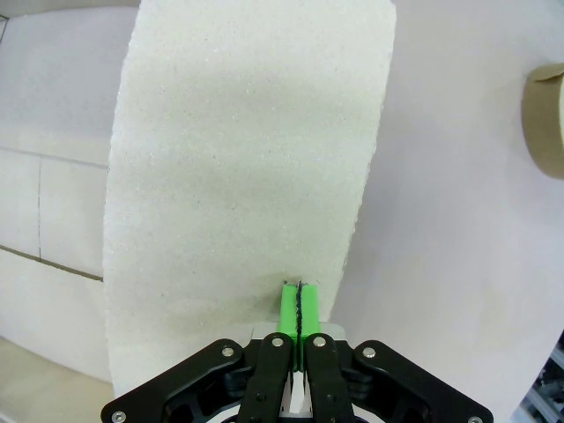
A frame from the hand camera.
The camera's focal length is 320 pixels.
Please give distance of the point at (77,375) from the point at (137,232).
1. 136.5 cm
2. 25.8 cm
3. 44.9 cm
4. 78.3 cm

2.

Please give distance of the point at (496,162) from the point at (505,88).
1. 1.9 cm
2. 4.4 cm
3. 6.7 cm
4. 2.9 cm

3.

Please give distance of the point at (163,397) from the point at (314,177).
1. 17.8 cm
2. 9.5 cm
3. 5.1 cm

2.

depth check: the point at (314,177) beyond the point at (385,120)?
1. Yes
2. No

2.

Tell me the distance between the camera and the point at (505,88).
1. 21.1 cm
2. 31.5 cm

1.

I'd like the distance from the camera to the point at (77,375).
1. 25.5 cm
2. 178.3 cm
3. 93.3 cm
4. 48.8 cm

1.

